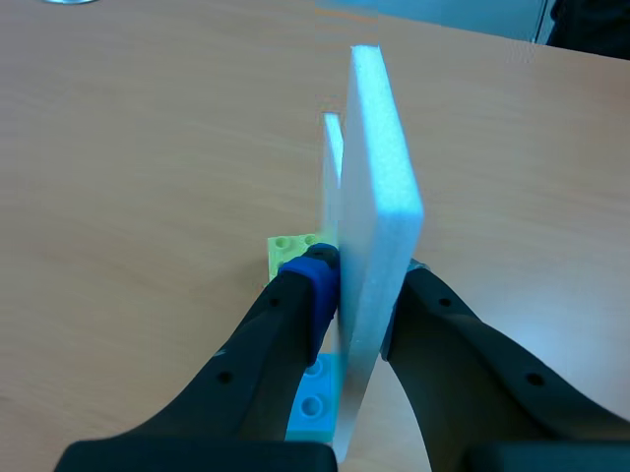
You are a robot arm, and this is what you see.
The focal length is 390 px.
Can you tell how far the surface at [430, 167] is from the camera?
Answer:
Estimated at 282 mm.
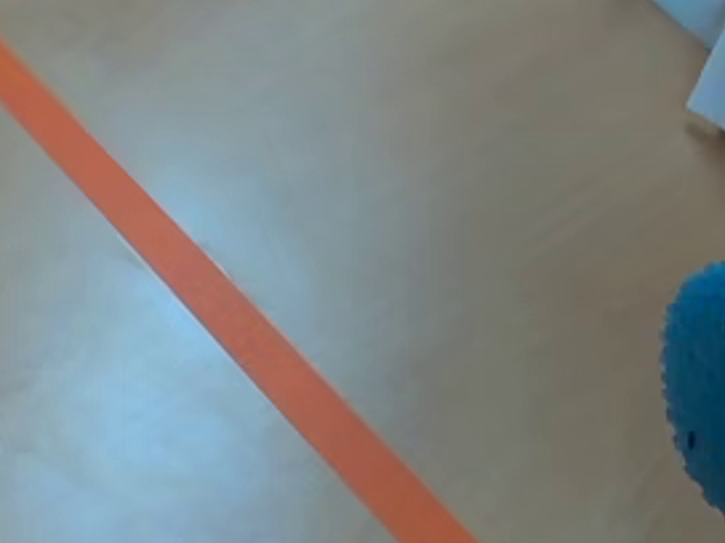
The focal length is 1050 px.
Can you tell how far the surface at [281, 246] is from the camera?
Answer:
Estimated at 378 mm.
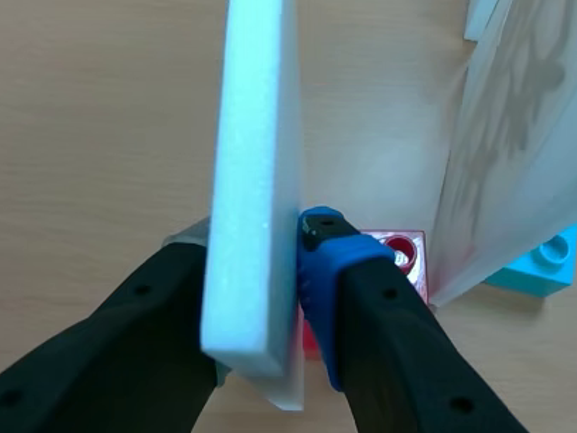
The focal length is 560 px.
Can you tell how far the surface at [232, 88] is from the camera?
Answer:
Estimated at 82 mm.
